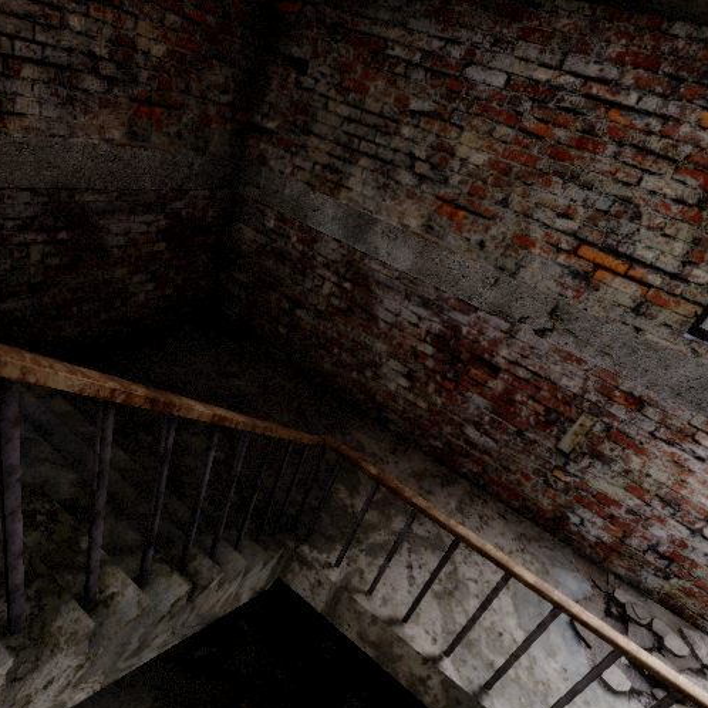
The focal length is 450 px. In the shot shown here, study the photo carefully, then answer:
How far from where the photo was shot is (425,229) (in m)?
3.49

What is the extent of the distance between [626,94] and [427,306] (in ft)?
5.87

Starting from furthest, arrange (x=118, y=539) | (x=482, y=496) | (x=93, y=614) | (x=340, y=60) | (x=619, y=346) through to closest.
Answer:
(x=482, y=496), (x=340, y=60), (x=619, y=346), (x=118, y=539), (x=93, y=614)

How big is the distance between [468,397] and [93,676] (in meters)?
3.00

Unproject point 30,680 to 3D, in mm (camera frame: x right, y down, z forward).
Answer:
(-774, 777, 1062)

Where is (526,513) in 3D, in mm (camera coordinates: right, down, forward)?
(1372, 1275, 3799)

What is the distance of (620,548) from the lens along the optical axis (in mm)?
3525

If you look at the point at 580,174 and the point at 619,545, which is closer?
the point at 580,174

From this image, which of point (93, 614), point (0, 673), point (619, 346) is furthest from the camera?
point (619, 346)

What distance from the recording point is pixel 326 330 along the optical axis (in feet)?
13.8

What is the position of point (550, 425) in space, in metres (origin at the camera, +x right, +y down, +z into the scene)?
(1.45, 0.52, 3.50)

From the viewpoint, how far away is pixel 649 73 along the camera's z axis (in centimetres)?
264

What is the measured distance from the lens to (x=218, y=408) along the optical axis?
1.46 m

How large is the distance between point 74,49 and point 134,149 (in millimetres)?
715

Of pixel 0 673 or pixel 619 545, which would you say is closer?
pixel 0 673

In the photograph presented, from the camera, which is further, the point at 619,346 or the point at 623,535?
the point at 623,535

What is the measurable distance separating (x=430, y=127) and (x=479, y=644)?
3.36 metres

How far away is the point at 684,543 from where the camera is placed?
331cm

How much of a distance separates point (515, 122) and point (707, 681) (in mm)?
3705

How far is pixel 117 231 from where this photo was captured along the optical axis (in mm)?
3374

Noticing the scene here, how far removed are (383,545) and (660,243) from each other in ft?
8.41

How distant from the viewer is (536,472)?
366 centimetres

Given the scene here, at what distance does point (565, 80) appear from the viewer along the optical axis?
2823 mm
